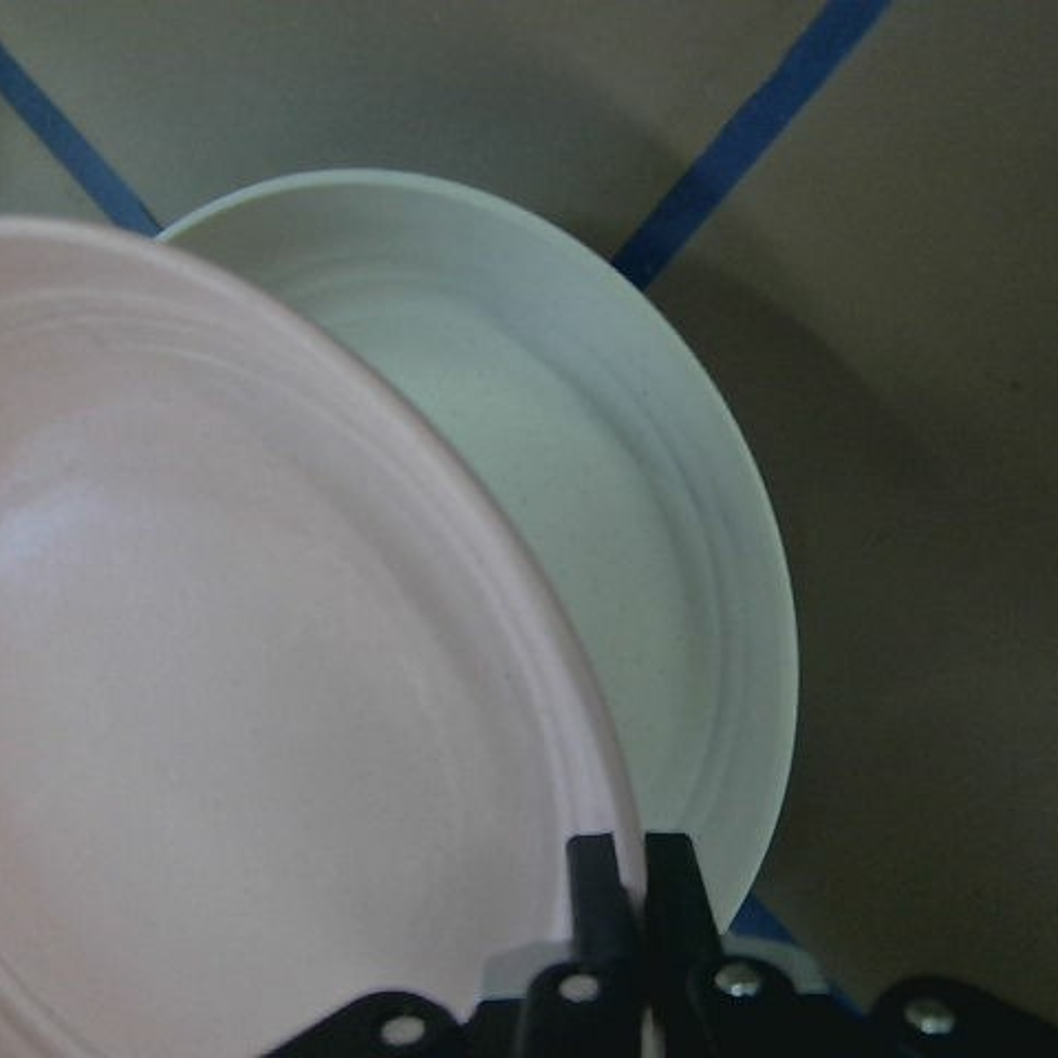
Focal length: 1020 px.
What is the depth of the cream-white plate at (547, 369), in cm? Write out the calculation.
True size: about 14.7 cm
Edges: (327, 173), (792, 741)
Size in pixels = sqrt((792 - 327)^2 + (741 - 173)^2) = 734 px
Distance = focal length * true size / size in pixels = 1020 * 14.7 / 734 = 20.4 cm
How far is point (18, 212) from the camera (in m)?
0.282
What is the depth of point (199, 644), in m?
0.176
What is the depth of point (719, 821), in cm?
20.7
